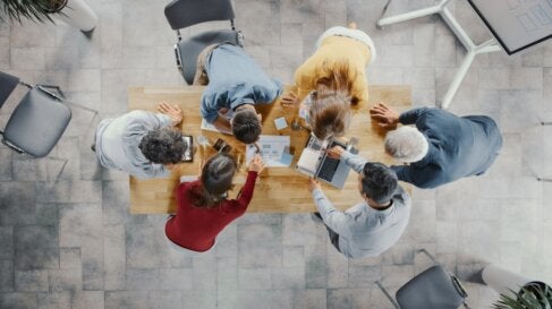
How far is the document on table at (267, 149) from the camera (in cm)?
294.5
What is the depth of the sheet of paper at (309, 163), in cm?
288.9
